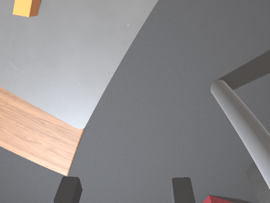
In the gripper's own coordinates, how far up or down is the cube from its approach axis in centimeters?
Up 8.4 centimetres

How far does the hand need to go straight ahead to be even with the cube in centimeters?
24.1 centimetres

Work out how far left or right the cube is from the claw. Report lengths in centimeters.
Left 16.2 centimetres

